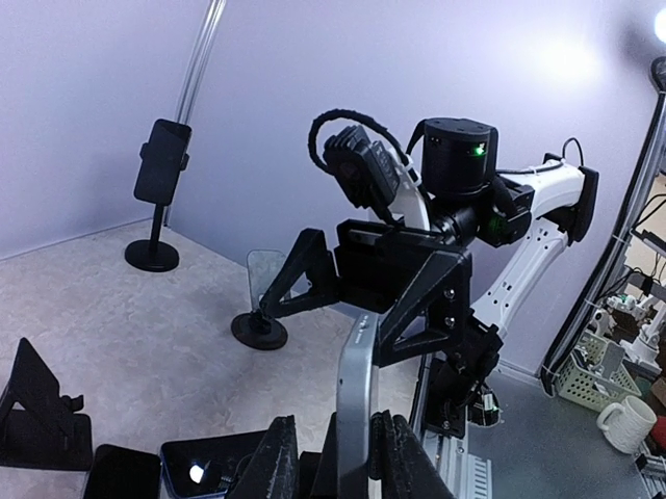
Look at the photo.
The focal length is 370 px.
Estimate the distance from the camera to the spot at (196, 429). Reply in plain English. Maybe 360 millimeters.
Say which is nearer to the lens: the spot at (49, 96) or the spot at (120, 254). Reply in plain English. The spot at (49, 96) is the nearer one.
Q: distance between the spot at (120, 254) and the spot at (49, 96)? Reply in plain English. Looks like 335 millimeters.
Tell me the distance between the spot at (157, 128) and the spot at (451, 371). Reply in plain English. Approximately 625 millimeters.
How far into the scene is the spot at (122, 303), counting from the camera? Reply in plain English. It's 512 millimeters away.
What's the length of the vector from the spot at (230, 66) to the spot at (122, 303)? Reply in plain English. Straight line: 586 millimeters.
